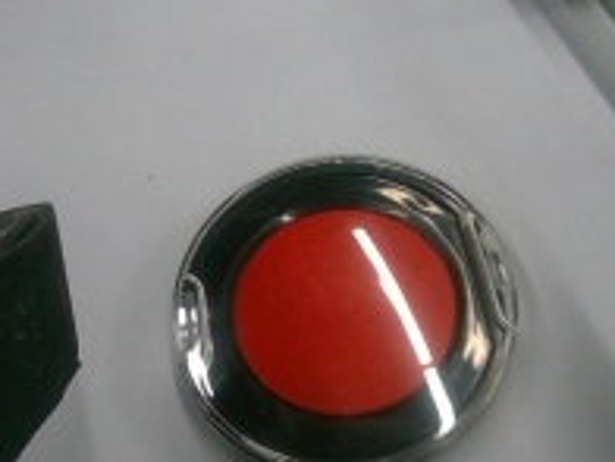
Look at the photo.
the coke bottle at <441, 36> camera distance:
No coke bottle in view.
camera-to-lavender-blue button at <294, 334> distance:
Not in the image.
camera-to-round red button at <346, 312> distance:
5 in.
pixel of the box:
Not in the image.
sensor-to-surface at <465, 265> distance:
5 in.
